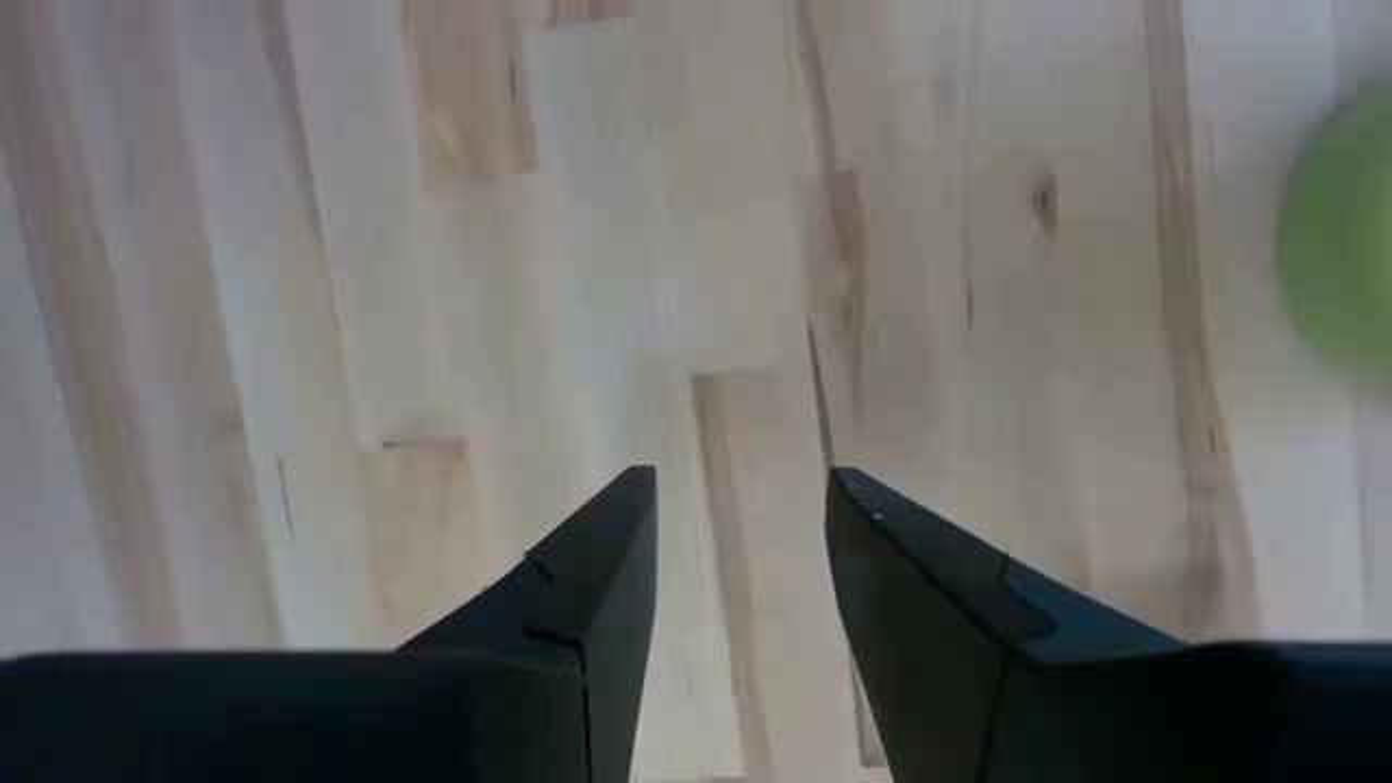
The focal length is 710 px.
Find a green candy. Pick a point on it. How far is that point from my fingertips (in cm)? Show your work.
Where the fingertips would meet: at (759, 509), depth ≈ 10.9 cm
Green candy: at (1336, 209), depth ≈ 20.0 cm
Ahead = object depth − fingertip depth = 20.0 − 10.9 = 9.1 cm
Right of the fingertips ≈ 17.4 cm
Down from the fingertips ≈ -6.9 cm
Straight-line distance = √(ahead² + right² + down²) = √(9.1² + 17.4² + (-6.9)²) = 20.8 cm
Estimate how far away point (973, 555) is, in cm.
7.7
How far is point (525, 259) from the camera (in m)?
0.26
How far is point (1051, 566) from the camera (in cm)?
24.9
